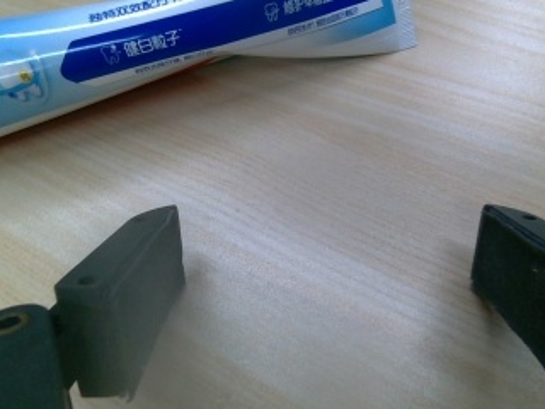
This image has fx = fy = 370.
the surface at (494, 300) camera depth - 3.2 in
the surface at (31, 247) camera range - 4.5 in
the surface at (94, 155) camera range - 5.0 in
spatial distance the surface at (94, 155) to the surface at (159, 367) - 2.9 in
